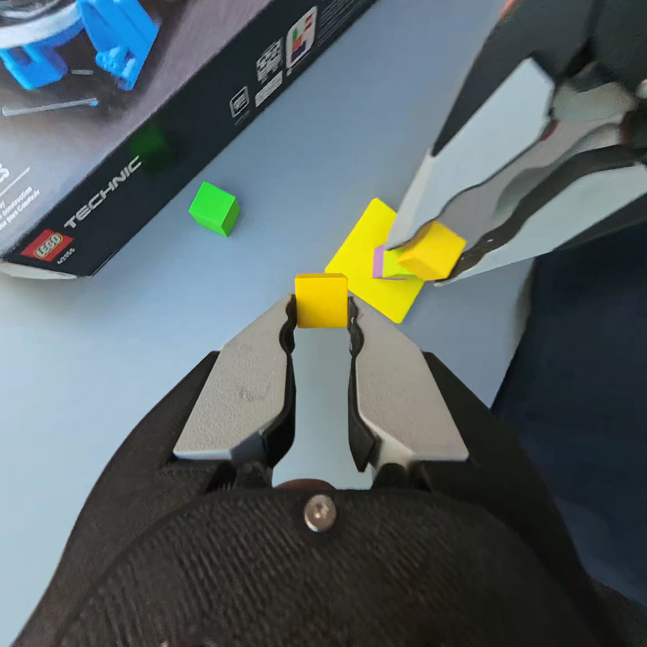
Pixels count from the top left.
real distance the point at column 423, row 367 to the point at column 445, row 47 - 321 mm.
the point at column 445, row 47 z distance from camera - 248 mm.
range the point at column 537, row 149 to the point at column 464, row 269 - 213 mm.
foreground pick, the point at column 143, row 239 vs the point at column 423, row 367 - The point at column 423, row 367.
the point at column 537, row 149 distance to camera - 265 mm.
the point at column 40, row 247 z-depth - 157 mm.
